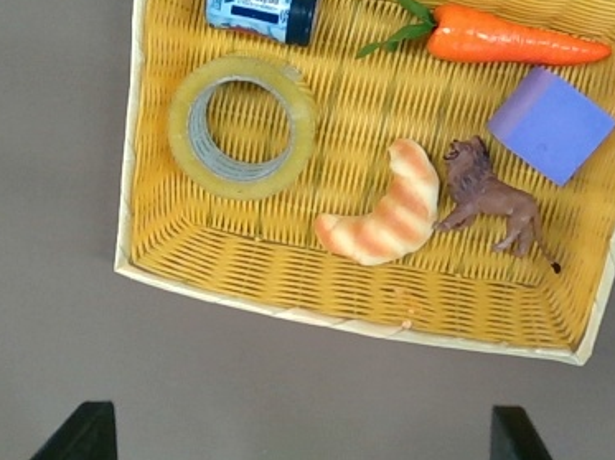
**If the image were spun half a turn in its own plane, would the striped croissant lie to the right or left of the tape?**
left

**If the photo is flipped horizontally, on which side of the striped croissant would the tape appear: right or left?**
right

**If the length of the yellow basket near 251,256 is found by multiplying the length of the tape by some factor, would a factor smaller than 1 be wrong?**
yes

